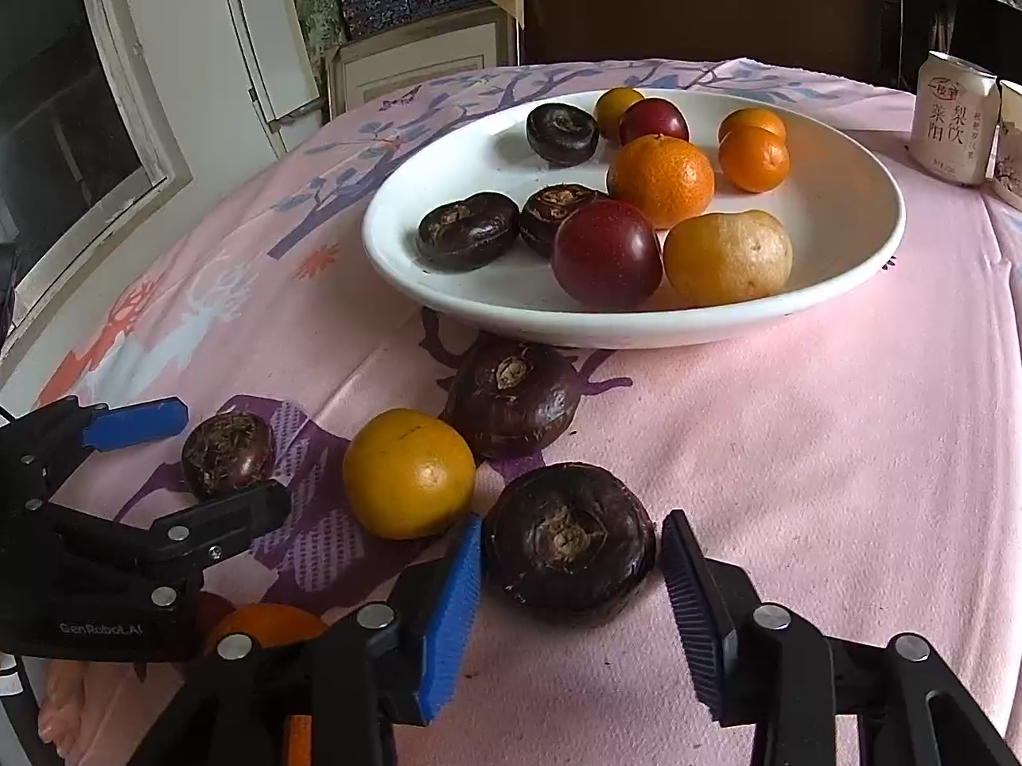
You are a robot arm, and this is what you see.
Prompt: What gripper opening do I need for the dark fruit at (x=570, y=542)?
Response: About 3.9 cm.

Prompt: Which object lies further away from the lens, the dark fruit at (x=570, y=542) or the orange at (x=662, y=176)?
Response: The orange.

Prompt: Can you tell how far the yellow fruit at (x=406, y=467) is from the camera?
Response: About 11.7 cm.

